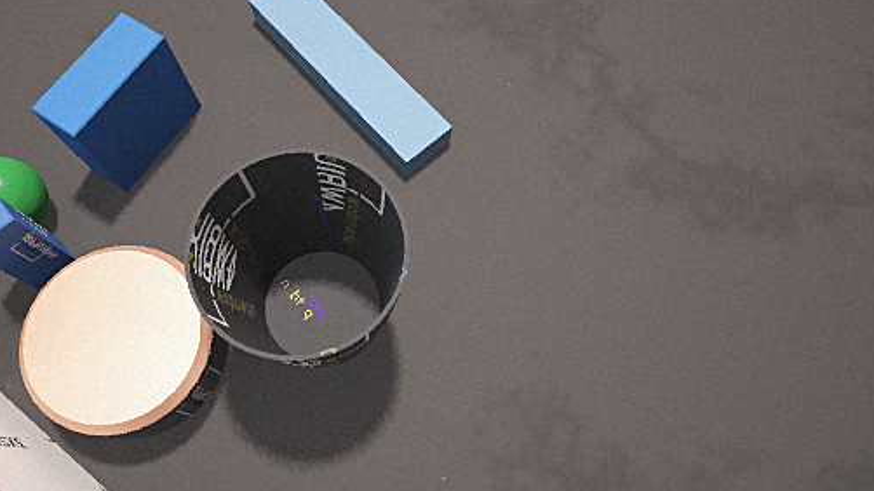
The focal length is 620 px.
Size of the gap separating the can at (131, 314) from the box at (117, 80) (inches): 1.7 in
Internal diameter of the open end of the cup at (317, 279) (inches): 3.1 in
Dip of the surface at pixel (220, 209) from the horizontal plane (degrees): 84°
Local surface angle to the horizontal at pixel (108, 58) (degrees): 0°
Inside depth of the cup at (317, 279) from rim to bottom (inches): 3.1 in
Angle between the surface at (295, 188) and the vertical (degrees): 7°
